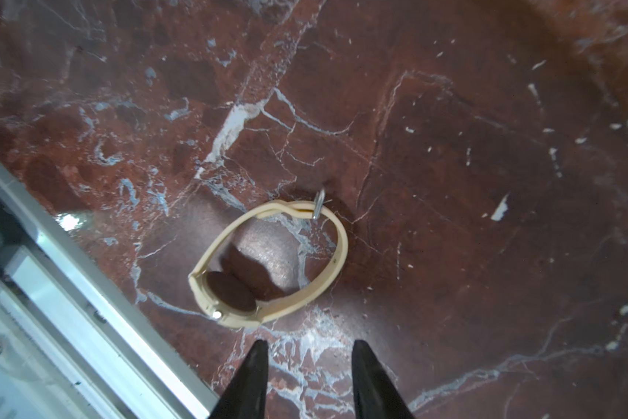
Operator: How far in front of the tool tip does the beige watch sit along the tool axis, ignoring sideways offset? [centimetres] A rough figure will do.
Robot: 2cm
Operator: Is the closest approach of the TCP's axis to the beige watch within 1cm? Reply YES or NO.
Robot: NO
